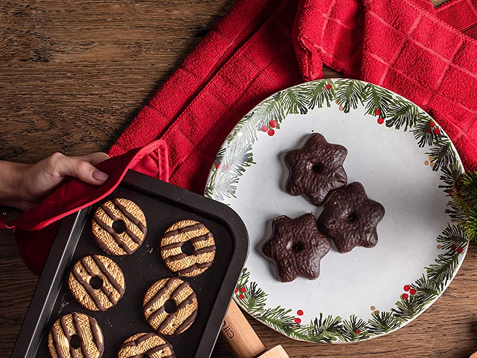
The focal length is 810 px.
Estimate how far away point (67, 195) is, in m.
0.77
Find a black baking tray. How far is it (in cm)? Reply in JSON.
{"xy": [130, 321], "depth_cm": 77.9}
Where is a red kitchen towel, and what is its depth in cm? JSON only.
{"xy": [356, 44], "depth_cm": 87.1}
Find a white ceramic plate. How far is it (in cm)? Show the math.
Pixel: (384, 175)
Edges: (315, 83), (376, 336)
Size in the image = √((376 − 315)² + (336 − 83)²) = 260 px
Real size ≈ 27.5 cm
Depth = focal length × real size / size in the image = 810 × 27.5 / 260 = 85.7 cm
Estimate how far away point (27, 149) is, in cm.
86.8
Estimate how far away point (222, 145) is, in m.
0.84
